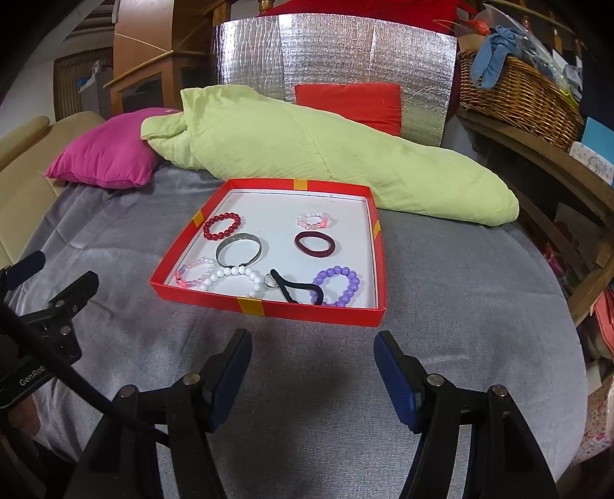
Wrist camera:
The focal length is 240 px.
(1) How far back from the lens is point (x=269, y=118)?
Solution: 0.370 meters
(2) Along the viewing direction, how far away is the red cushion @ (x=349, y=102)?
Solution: 0.715 meters
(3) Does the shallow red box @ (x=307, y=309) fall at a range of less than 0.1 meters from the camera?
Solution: no
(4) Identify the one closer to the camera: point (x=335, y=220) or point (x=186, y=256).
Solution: point (x=186, y=256)
